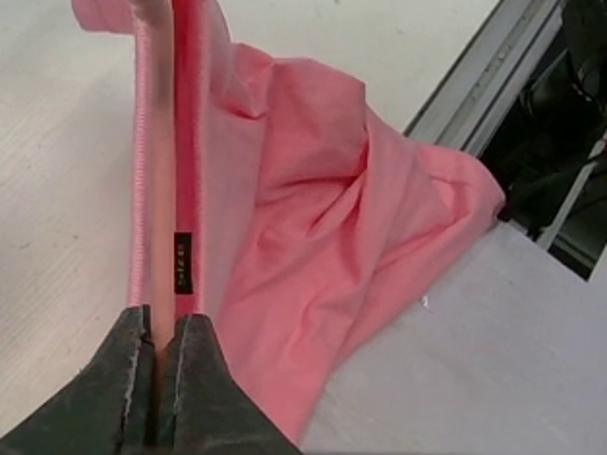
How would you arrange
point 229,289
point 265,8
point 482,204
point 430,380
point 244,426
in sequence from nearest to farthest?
point 244,426, point 229,289, point 430,380, point 482,204, point 265,8

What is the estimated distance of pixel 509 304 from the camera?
1.830 ft

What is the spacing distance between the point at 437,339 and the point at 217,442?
0.46 meters

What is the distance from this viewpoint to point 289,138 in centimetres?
50.5

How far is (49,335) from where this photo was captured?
0.46 m

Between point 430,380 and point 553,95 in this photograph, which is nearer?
point 430,380

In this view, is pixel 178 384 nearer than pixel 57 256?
Yes

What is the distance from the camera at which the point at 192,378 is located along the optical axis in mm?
104

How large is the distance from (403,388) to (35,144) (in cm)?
29.9

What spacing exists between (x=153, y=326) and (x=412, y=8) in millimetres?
561

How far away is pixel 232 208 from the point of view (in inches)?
18.96

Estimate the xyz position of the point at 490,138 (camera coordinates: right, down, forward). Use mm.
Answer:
(141, -68, 608)

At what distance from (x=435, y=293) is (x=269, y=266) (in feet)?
0.42

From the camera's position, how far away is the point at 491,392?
52.8cm

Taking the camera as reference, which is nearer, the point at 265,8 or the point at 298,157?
the point at 298,157

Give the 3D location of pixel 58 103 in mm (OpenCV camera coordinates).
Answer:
(-175, -89, 528)

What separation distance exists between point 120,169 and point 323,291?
16.4 cm

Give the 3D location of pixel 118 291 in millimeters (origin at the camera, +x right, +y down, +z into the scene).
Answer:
(-121, 42, 487)

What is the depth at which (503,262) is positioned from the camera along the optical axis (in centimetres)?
57.0

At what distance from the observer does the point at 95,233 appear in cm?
49.8

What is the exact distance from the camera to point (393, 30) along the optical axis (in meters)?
0.63

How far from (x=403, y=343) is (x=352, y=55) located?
23.1cm

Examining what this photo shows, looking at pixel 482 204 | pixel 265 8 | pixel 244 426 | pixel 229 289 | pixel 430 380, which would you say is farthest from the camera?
pixel 265 8
